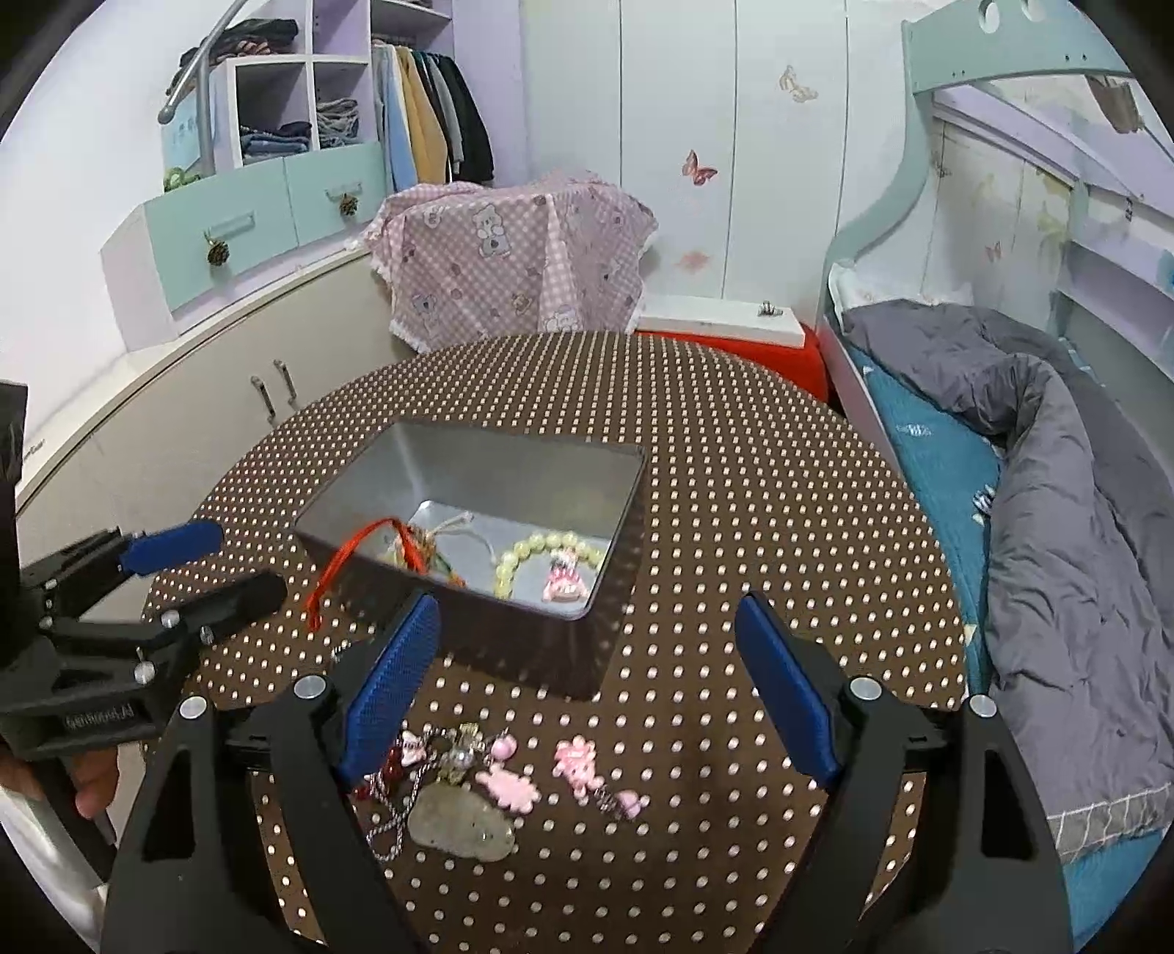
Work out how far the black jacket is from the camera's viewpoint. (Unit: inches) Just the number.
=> 47.0
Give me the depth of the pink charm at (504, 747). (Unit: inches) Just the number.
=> 6.0
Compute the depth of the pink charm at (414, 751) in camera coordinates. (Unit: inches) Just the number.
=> 6.1
